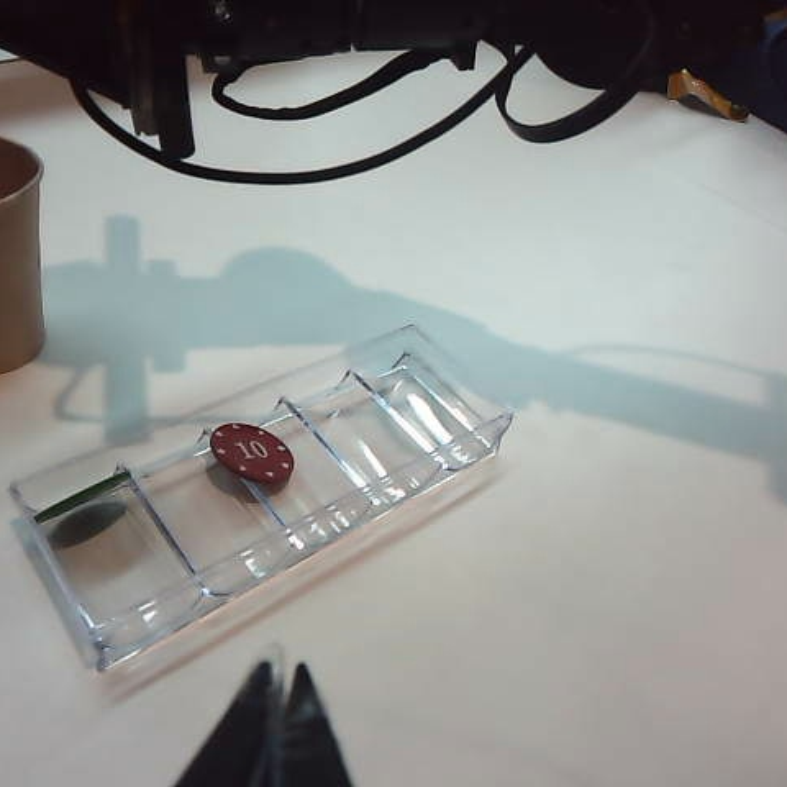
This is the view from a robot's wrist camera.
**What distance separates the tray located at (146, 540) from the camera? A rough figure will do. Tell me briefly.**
The tray located at (146, 540) sits 12 inches from the camera.

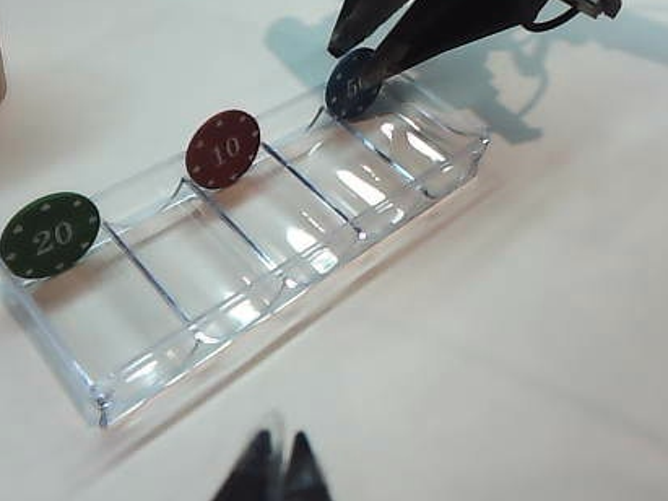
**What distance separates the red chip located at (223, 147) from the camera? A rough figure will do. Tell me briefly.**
The red chip located at (223, 147) sits 12 inches from the camera.

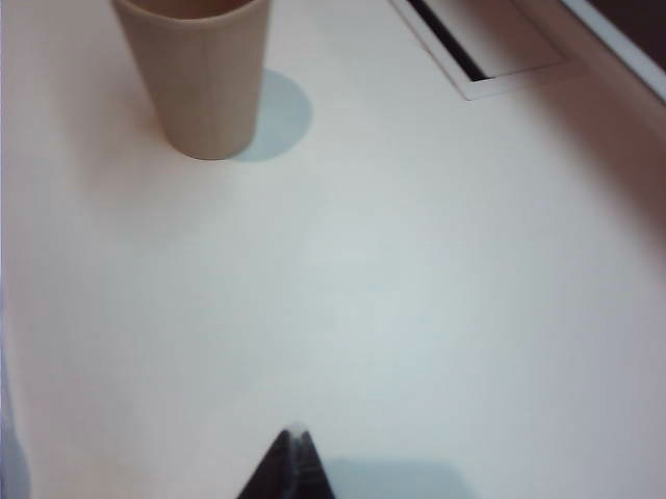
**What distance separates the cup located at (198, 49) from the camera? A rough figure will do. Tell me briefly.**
The cup located at (198, 49) sits 8 inches from the camera.

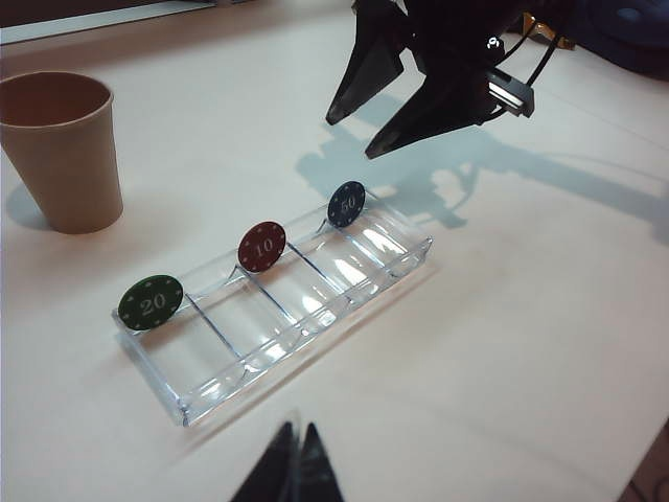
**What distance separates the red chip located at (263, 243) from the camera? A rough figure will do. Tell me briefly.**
The red chip located at (263, 243) sits 12 inches from the camera.

